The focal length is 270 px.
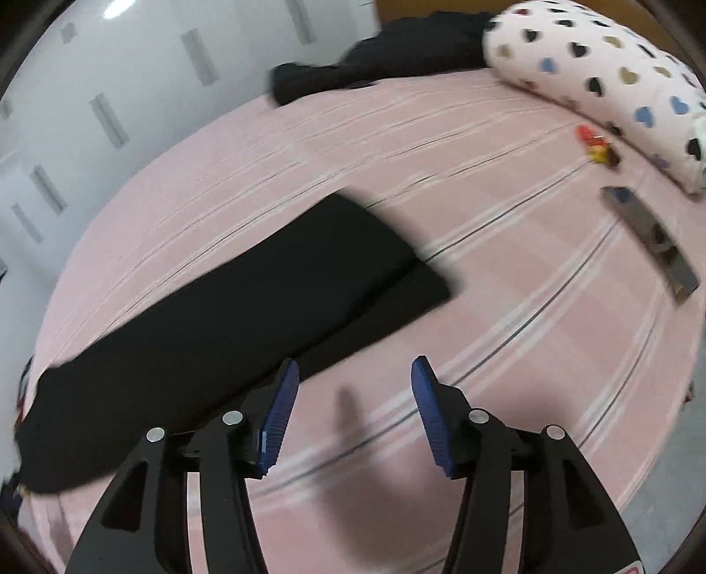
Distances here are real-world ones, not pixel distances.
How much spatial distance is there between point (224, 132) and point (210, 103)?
49.85 inches

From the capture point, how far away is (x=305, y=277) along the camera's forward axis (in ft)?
0.731

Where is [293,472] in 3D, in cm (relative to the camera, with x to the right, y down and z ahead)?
(-3.7, 10.8, 14.1)

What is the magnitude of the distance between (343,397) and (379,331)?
50mm

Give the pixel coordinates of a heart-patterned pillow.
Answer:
[618, 84]

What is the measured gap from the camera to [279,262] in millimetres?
241

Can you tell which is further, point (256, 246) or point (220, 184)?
point (220, 184)

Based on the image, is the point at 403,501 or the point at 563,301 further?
the point at 563,301

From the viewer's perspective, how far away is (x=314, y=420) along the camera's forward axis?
0.160 meters

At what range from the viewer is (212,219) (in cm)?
33.7

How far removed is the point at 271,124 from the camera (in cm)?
53.8

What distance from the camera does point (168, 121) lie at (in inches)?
50.88

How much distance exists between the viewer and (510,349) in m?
0.156

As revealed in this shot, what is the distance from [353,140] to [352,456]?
0.403m

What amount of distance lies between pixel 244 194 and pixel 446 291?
0.309 m

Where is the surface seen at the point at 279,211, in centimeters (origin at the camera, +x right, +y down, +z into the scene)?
(-8.6, -9.8, 29.8)

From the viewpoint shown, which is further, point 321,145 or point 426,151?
point 321,145

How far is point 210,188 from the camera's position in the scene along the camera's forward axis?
0.407m
